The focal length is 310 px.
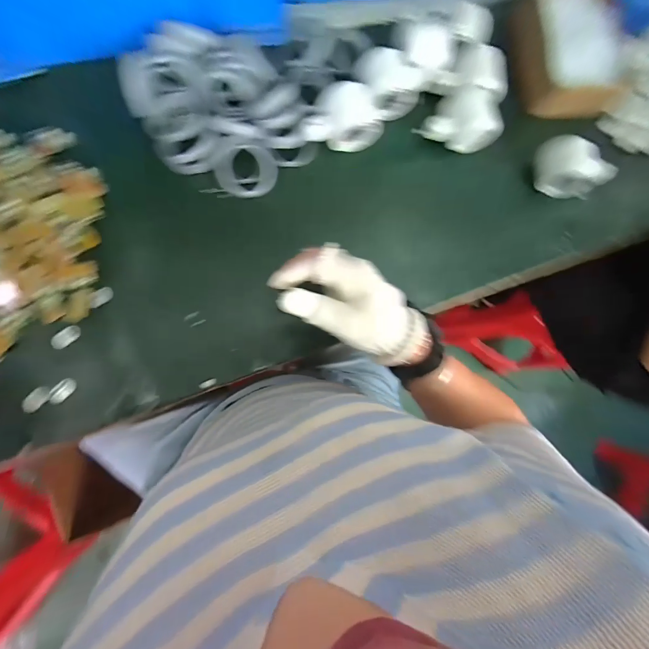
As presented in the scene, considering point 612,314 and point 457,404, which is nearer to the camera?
point 457,404

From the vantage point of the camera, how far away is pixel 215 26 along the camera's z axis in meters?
0.357

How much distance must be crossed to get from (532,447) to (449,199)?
0.331m

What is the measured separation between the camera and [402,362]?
298 mm

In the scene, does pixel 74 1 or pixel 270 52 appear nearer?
pixel 74 1

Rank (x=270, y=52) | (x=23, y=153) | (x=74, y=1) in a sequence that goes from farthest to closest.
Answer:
(x=270, y=52) → (x=23, y=153) → (x=74, y=1)

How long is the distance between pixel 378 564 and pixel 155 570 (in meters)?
0.138

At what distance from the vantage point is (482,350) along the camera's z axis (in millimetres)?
1087

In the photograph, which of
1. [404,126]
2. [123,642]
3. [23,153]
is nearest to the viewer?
[123,642]

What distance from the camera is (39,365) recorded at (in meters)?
0.335

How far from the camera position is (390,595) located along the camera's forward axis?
0.169 metres

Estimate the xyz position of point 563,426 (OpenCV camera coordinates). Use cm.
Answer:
(100.8, 43.1, 131.0)

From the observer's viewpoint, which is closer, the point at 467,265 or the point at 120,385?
the point at 120,385

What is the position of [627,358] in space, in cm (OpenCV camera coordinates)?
(69.7, 7.9, 71.4)

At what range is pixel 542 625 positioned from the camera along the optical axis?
5.80 inches

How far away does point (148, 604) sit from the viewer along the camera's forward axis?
18.2 cm

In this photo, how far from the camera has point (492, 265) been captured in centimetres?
41.9

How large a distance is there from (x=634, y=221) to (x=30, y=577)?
52.86 inches

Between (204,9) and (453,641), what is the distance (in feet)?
1.863

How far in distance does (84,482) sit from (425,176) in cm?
102.1

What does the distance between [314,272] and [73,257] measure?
0.279 meters

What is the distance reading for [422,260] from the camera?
488 mm

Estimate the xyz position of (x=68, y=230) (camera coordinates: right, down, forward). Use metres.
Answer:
(-0.277, -0.102, 0.336)
